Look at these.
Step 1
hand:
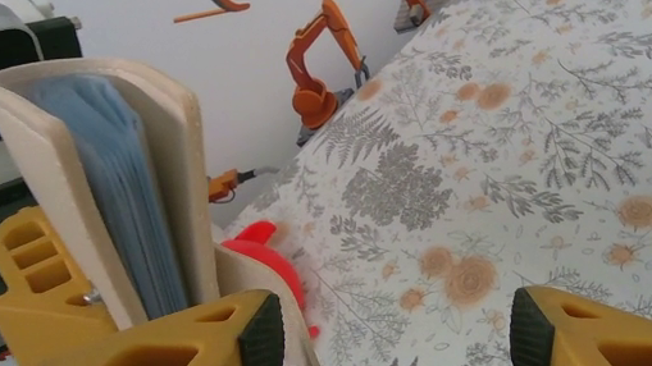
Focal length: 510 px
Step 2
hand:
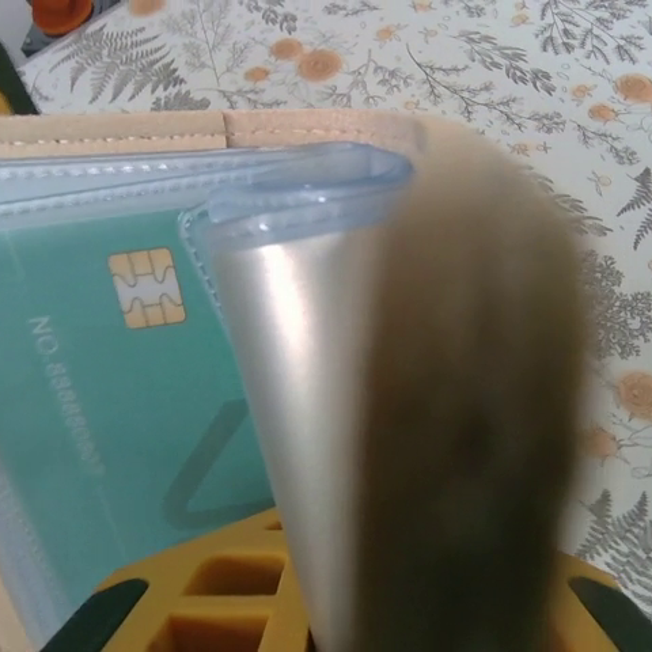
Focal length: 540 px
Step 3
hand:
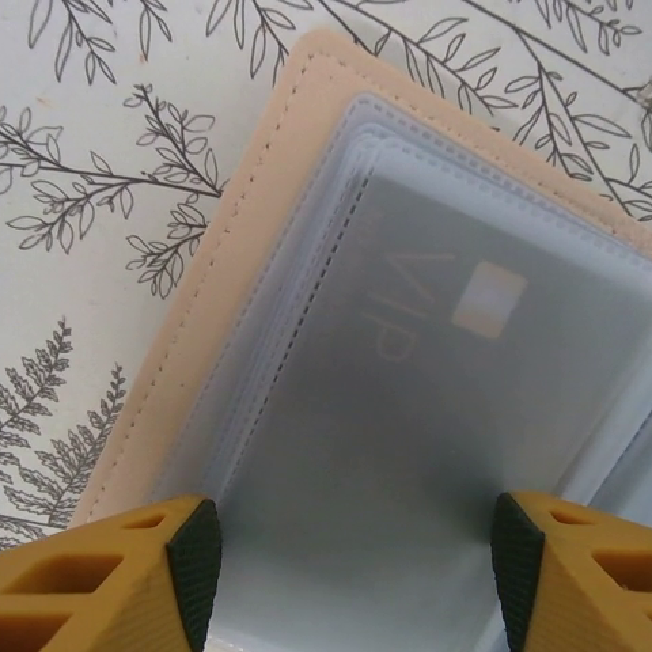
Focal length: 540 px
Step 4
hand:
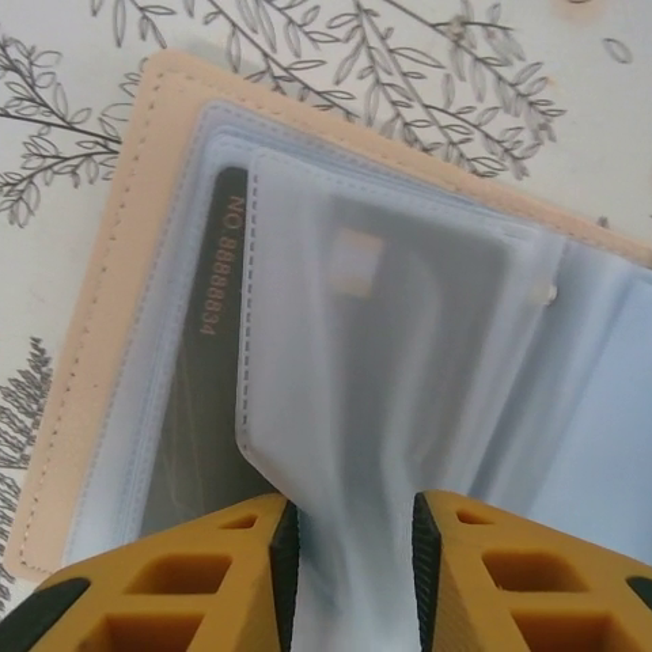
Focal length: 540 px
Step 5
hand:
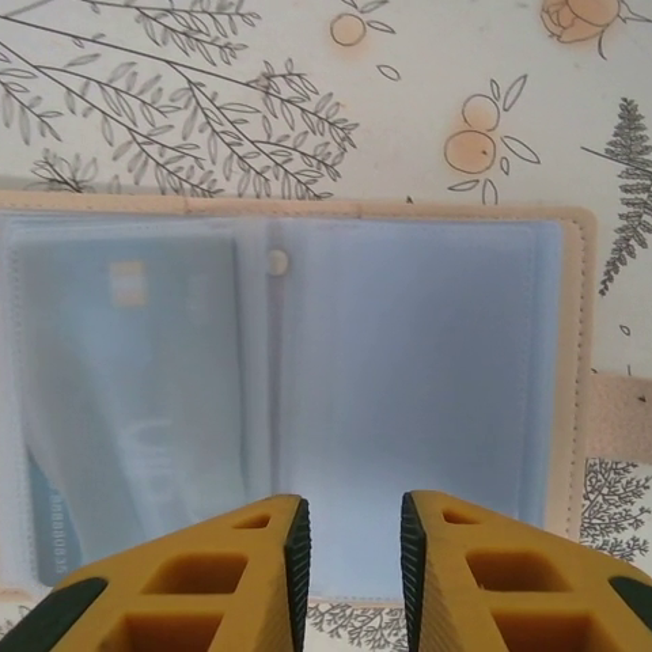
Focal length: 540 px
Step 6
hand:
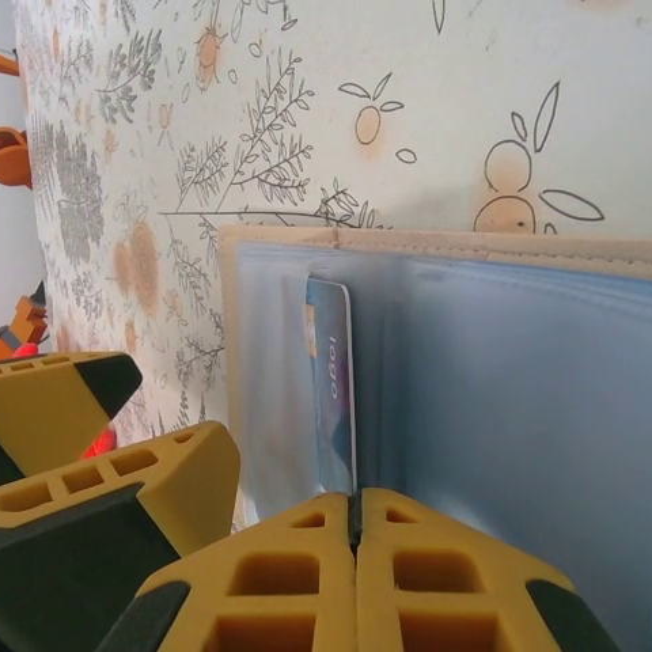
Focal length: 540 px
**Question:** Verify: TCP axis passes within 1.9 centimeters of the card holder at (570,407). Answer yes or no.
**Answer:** No

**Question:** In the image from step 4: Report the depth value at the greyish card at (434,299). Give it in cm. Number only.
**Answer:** 10.3

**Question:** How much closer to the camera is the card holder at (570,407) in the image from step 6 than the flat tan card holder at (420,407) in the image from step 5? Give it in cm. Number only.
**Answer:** 5.4

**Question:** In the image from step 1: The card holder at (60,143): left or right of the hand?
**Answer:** left

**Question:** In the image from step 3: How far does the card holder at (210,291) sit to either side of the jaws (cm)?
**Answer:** left by 2.6

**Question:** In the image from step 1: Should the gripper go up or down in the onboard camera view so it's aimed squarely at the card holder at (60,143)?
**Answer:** up

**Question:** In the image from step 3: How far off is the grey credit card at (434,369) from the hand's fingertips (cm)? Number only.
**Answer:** 3.0

